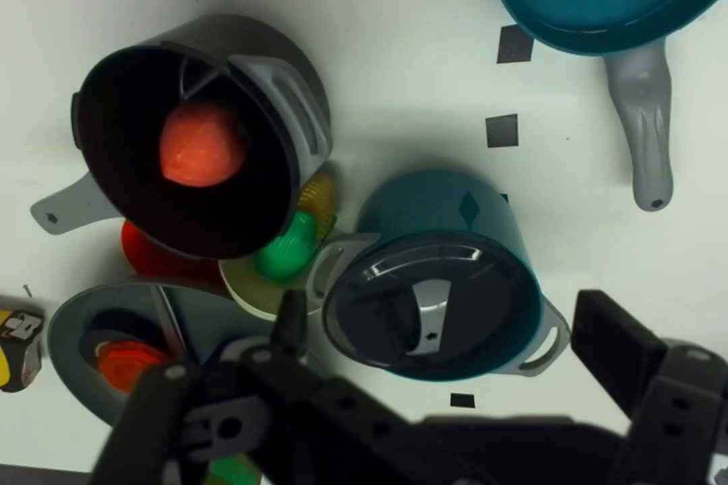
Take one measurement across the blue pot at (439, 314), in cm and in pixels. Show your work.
Physical span: about 12.6 cm
Edge pixels: (378, 189), (470, 377)
Apparent span = sqrt((470 - 378)^2 + (377 - 189)^2) = 209 px
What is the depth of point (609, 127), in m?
0.28
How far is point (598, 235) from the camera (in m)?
0.33
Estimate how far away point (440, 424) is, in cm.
9.6
